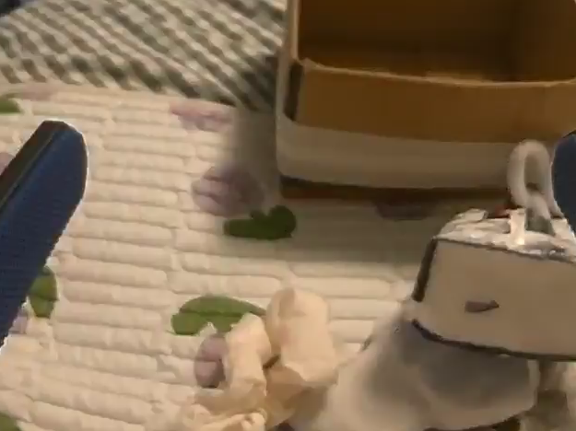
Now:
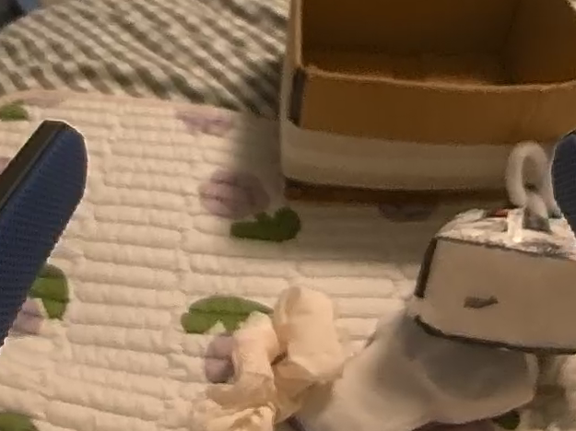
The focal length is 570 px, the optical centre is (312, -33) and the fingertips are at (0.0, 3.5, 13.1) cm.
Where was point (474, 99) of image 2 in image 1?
[474, 96]
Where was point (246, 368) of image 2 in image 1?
[237, 373]
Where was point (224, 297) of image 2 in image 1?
[215, 298]
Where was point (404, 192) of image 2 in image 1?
[402, 190]
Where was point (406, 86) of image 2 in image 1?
[406, 81]
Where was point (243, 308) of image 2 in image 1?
[235, 309]
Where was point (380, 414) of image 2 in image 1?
[375, 421]
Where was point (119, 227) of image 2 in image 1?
[108, 223]
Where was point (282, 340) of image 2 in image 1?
[274, 344]
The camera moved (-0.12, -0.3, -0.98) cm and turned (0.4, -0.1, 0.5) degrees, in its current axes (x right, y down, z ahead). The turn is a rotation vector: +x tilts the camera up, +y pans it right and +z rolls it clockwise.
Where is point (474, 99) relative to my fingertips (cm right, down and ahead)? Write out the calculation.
Same point in image 1: (474, 96)
Lens distortion: small
Without the rotation = (474, 96) rotated by (-0.4, 0.1, -0.5) degrees = (476, 99)
Parallax in x = 476 - 474 = 2 px, too small to triangulate
Estimated depth ~ 31.4 cm
Right of the camera ~ 9.3 cm
Down from the camera ~ 7.7 cm
From the fingertips = (right, down, depth) - fingertips = (9.3, 7.7, 31.4) - (0.0, 3.5, 13.1) = (9.3, 4.2, 18.3) cm
Between the fingers? no
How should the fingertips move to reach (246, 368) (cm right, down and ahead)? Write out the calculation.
Same point in image 1: (237, 373)
Lens distortion: large, but it has little effect on this depth
Without the rotation = (237, 373) rotated by (-0.4, 0.1, -0.5) degrees = (241, 380)
Parallax in y = 380 - 368 = 12 px
Pixels from centre = 380 - (-33) = 413 px
Depth = (focal length * move down - pixels from centre * move ahead) / parallax = (570 * (-0.3) - 413 * (-0.98)) / 12 = (-171 - (-404.74)) / 12 = 233.74 / 12 = 19.5 cm
Right of the camera ~ -2.8 cm
Down from the camera ~ 16.9 cm
From the fingertips = (right, down, depth) - fingertips = (-2.8, 16.9, 19.5) - (0.0, 3.5, 13.1) = (-2.8, 13.4, 6.4) cm
Between the fingers? no
